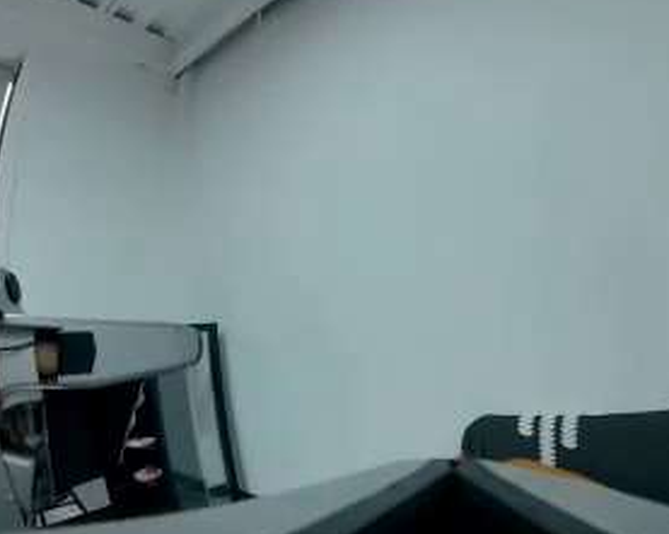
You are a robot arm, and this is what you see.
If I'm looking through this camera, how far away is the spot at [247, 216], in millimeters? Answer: 1837 millimeters.
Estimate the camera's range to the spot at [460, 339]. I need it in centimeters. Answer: 108.8 centimeters.
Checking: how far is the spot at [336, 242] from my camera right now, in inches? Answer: 56.9 inches.
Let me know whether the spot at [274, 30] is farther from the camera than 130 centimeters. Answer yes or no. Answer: Yes.
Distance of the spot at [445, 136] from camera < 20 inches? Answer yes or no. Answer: No.
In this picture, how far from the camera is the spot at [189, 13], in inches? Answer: 80.3 inches.
